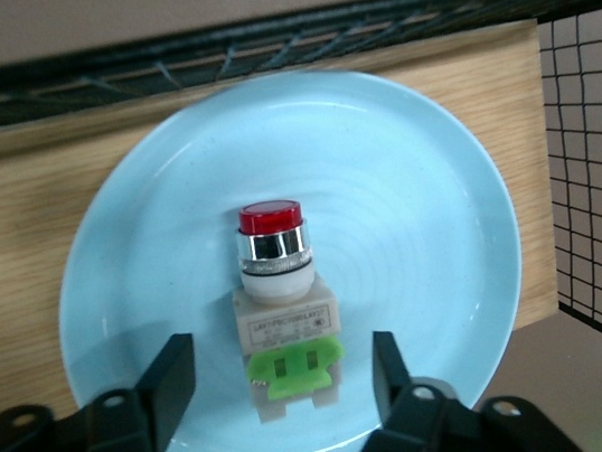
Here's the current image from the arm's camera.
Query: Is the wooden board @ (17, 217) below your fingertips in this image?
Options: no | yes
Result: no
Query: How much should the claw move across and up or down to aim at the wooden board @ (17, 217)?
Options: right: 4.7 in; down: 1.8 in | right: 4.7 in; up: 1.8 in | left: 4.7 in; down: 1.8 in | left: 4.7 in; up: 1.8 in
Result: left: 4.7 in; up: 1.8 in
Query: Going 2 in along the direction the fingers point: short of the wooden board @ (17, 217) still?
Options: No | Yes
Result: No
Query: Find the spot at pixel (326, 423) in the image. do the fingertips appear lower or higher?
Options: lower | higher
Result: higher
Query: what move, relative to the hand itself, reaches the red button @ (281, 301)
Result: left: 0.1 in; up: 0.6 in; forward: 0.5 in
